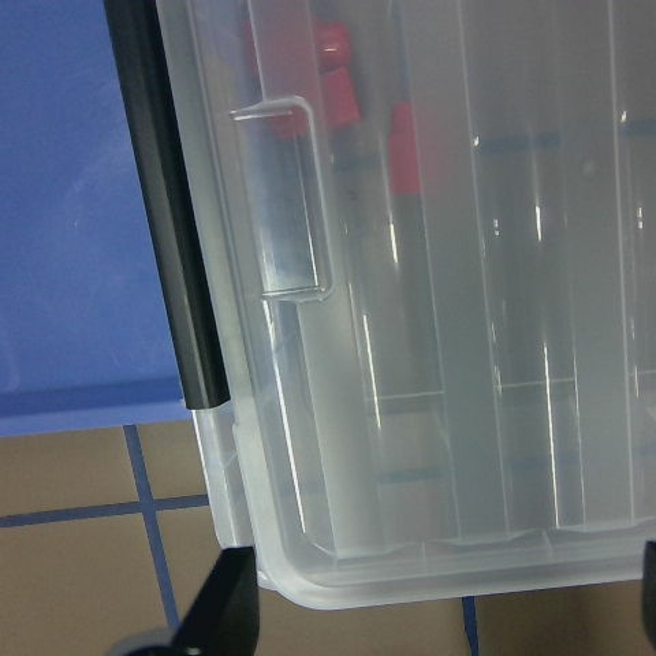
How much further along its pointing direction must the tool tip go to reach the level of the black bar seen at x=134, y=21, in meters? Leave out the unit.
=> 0.105
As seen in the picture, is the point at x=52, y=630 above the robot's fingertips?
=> no
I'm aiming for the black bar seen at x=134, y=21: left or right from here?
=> left
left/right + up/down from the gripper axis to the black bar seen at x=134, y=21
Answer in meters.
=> left 0.116, up 0.167
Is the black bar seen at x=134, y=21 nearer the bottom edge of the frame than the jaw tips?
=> no
